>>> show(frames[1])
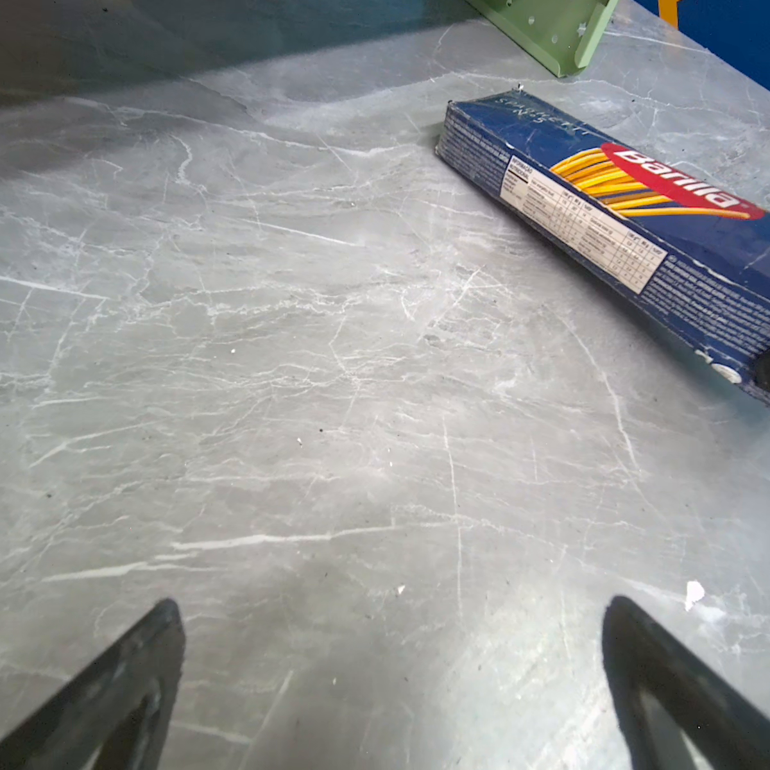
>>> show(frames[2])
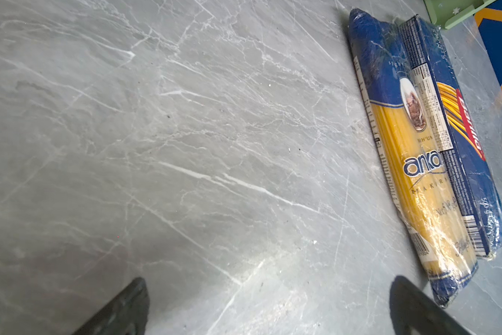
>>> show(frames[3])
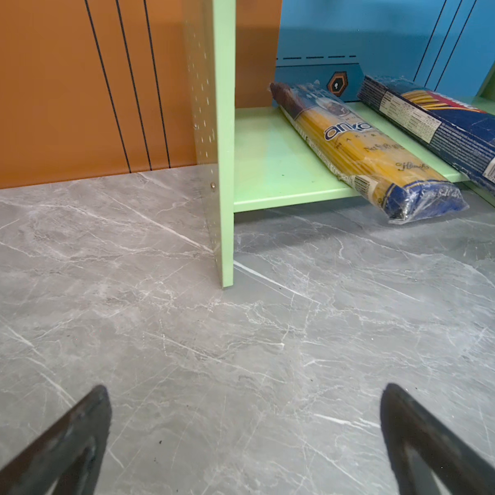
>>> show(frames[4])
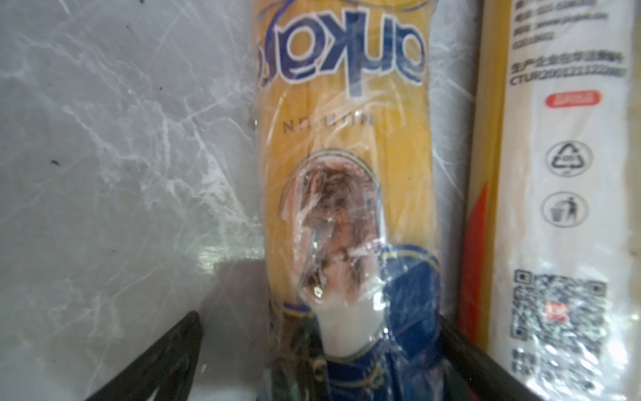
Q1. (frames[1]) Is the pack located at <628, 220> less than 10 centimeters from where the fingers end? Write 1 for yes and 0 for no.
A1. 0

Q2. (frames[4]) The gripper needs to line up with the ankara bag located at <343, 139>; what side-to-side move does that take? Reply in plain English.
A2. Something like 1.0 centimeters right.

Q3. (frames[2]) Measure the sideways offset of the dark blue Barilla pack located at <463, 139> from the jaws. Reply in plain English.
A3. Approximately 22.0 centimeters right.

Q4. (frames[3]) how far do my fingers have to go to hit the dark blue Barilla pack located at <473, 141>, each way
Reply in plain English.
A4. 23.7 centimeters right, 4.6 centimeters up and 23.3 centimeters forward, gripper frame.

